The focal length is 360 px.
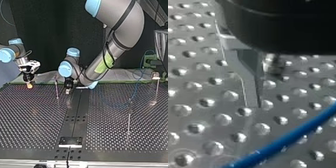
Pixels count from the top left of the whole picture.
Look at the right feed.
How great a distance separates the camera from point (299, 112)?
0.661ft

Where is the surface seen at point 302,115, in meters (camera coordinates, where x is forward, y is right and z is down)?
(0.200, 0.028, 0.018)

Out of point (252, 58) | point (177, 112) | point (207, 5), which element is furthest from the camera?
point (207, 5)

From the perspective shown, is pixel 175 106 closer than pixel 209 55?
Yes

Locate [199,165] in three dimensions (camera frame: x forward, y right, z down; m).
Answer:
(0.157, -0.022, 0.035)

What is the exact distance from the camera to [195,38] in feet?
0.79

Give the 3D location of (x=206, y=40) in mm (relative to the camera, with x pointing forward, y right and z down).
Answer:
(239, -30, -28)

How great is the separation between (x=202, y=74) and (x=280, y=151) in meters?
0.07

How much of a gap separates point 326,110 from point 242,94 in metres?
0.05

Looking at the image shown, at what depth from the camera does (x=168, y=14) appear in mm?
254

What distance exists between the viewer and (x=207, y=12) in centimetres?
27.2

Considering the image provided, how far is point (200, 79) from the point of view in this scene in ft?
0.67

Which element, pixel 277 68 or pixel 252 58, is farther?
pixel 277 68

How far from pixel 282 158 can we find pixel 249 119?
2.9 cm

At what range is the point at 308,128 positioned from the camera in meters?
0.19

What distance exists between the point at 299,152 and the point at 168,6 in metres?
0.15

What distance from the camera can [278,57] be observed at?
0.751 feet

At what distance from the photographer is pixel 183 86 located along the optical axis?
19.7cm

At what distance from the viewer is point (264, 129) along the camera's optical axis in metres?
0.18

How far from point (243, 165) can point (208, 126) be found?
28 mm

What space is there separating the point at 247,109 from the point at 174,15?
101 millimetres

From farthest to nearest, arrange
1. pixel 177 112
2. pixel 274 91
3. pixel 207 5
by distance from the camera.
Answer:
pixel 207 5 → pixel 274 91 → pixel 177 112

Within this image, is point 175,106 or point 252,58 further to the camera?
point 175,106
